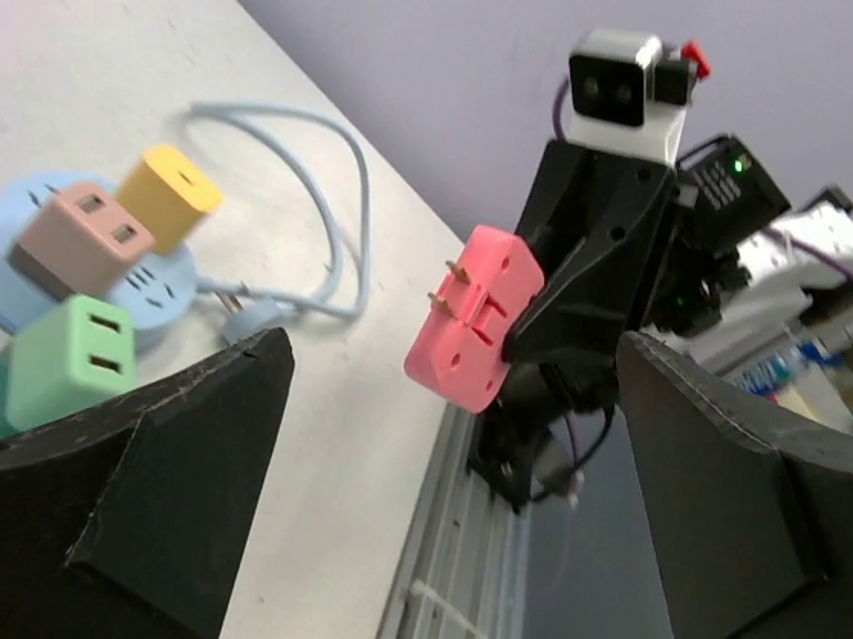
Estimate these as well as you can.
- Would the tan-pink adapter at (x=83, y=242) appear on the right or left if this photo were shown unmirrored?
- Left
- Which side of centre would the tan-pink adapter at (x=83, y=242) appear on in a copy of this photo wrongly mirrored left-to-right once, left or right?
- Right
